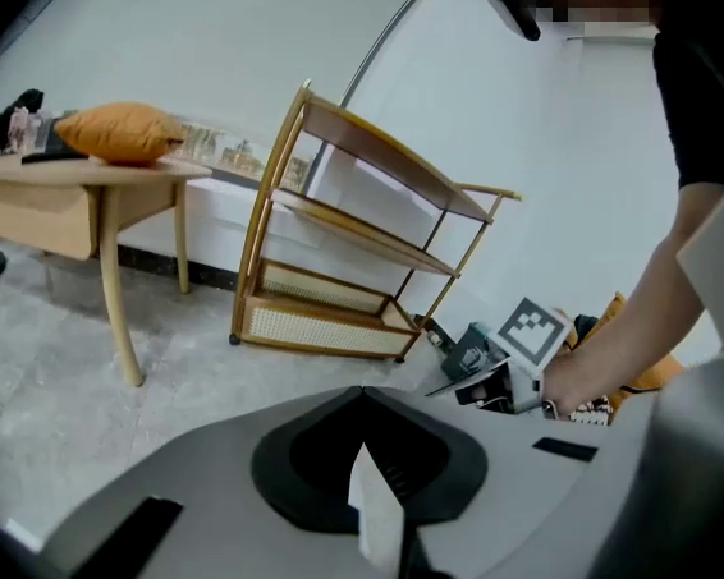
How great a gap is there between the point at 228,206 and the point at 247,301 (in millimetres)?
371

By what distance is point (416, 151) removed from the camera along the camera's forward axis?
0.69m

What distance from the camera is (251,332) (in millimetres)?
523

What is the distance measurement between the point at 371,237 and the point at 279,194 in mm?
235

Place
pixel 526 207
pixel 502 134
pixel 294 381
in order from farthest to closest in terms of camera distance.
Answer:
pixel 526 207 → pixel 502 134 → pixel 294 381

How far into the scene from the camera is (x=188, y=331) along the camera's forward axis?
1.578ft

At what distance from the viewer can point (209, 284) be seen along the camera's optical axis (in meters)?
0.69

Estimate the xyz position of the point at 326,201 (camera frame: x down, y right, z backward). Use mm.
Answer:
(-330, -131, -680)

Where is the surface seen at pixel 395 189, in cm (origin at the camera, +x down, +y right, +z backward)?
(-41.5, 13.9, -74.4)

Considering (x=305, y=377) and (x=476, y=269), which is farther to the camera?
(x=476, y=269)

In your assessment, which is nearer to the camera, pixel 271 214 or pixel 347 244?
pixel 271 214

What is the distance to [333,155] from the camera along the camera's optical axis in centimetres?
59.7

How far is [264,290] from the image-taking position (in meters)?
0.77

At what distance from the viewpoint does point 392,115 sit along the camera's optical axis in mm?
587

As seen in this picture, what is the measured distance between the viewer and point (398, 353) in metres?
0.78

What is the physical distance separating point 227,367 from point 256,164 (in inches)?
32.85

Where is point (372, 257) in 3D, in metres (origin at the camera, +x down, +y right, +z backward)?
(-0.147, 0.050, -0.879)

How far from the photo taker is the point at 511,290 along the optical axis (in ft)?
2.98

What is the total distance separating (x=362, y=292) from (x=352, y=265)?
0.14m

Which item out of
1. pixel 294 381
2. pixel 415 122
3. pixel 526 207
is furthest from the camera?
pixel 526 207

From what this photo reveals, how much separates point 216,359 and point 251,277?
0.28 meters

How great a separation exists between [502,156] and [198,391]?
156.0cm
